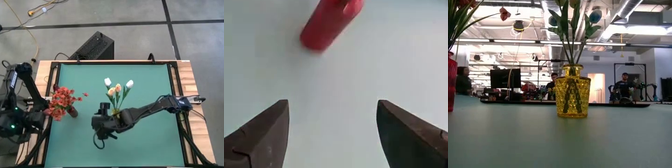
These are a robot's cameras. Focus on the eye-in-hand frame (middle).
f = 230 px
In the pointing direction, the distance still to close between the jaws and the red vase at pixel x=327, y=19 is 21.4 cm.
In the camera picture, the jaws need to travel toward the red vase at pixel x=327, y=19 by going up.
